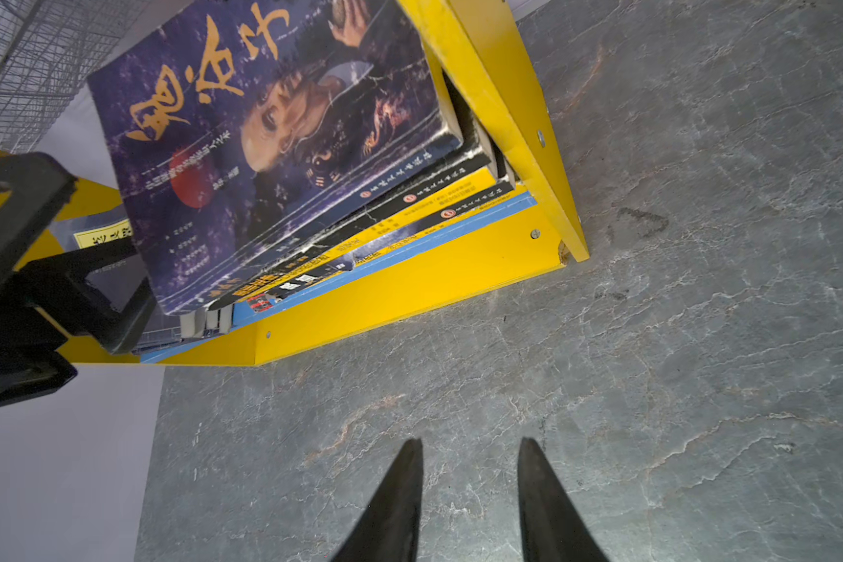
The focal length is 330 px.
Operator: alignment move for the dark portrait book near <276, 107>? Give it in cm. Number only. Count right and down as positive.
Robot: -9.2, -8.1
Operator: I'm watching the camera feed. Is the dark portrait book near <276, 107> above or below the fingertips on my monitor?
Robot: Above.
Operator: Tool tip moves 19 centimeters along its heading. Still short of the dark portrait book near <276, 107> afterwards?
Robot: No.
